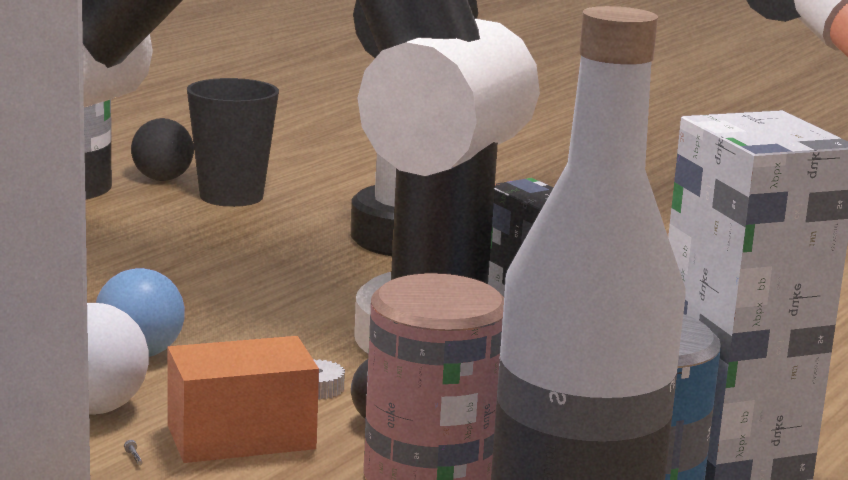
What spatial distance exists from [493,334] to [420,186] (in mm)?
195

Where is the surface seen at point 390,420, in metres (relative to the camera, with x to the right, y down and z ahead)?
(-0.018, 0.096, 0.878)

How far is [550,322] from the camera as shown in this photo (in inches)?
26.47

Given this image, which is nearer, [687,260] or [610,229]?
[610,229]

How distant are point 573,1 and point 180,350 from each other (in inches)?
54.70

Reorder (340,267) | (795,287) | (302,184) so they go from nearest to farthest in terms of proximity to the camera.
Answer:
(795,287) → (340,267) → (302,184)

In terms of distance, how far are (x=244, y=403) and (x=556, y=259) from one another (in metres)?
0.307

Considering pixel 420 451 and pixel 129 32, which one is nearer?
pixel 420 451

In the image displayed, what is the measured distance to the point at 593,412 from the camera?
0.679m

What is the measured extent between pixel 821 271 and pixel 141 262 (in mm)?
549

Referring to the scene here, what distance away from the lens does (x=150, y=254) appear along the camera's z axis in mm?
1235

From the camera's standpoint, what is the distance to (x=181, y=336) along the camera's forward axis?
3.585 ft

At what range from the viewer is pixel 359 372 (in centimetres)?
97.0

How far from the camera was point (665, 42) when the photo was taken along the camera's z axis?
202.3 centimetres

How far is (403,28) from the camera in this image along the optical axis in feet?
3.327

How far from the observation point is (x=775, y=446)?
0.885 m

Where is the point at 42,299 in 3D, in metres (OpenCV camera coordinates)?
(-0.181, 0.028, 0.784)

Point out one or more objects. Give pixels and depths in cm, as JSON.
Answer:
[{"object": "block", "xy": [242, 398], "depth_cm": 92.3}, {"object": "cup", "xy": [232, 138], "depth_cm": 132.2}]
